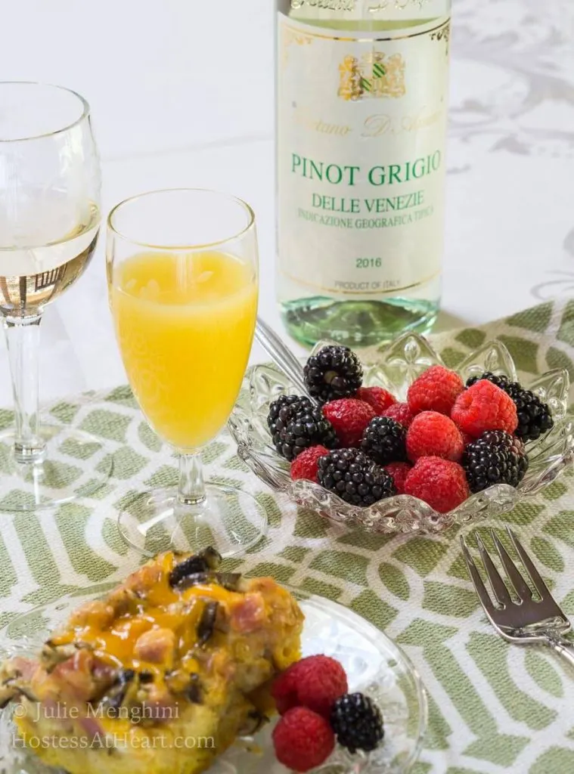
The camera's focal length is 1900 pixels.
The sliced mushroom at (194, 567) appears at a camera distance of 26 in.
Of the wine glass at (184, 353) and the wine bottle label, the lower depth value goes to the wine glass.
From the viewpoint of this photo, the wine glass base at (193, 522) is 31 in away.
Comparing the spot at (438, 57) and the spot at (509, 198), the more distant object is the spot at (509, 198).
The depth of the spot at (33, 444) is 33 in.
